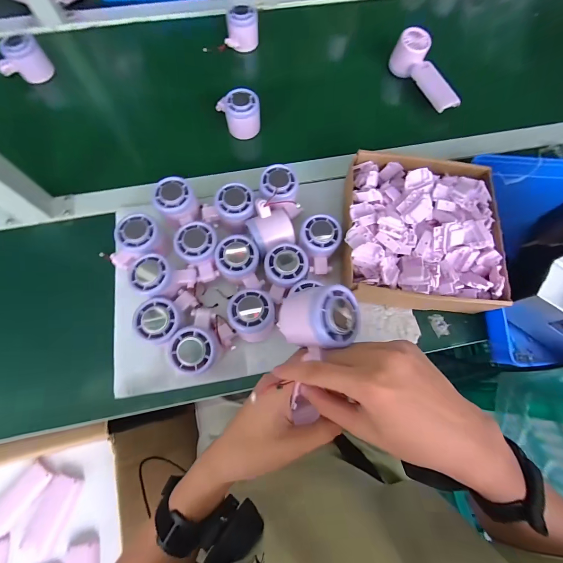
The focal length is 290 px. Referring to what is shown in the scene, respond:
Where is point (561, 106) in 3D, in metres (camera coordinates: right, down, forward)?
(0.916, -0.572, 0.960)

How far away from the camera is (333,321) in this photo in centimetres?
24.4

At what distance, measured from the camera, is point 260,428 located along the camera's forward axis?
0.243 metres

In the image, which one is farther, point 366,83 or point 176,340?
point 366,83

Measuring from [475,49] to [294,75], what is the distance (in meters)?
0.685

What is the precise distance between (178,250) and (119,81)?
0.638 metres

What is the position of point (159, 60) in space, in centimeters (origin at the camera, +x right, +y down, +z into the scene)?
(-31.4, -56.6, 75.1)

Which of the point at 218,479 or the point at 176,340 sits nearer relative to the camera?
the point at 218,479

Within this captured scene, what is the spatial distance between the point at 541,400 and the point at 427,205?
33.4cm

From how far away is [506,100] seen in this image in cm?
107.5

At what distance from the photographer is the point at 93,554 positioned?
1.381ft

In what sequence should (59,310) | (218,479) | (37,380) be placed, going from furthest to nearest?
(59,310)
(37,380)
(218,479)

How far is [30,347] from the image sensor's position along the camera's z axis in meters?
0.544

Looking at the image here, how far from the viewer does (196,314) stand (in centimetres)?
36.3

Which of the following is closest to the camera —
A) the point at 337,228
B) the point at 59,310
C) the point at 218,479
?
the point at 218,479

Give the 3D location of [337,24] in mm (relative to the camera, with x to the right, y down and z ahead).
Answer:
(135, -625, 713)

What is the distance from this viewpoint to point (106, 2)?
23.95 inches

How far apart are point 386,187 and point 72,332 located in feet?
2.125

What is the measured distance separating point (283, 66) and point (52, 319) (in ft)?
2.730

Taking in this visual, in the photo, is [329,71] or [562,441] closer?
[562,441]

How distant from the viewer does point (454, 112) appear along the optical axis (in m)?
1.199

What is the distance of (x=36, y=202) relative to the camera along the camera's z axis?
423 mm

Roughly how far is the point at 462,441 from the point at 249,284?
0.894 feet
